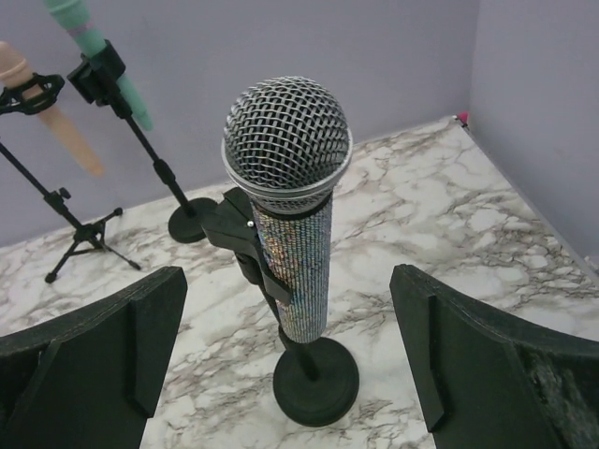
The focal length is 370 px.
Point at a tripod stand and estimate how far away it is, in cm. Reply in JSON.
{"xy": [94, 79], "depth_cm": 47.5}
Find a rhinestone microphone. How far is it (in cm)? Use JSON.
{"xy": [287, 136], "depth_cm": 12.5}
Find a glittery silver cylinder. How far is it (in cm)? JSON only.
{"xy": [296, 245], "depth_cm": 17.8}
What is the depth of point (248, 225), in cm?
22.7
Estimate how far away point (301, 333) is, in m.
0.288
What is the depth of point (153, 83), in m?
0.631
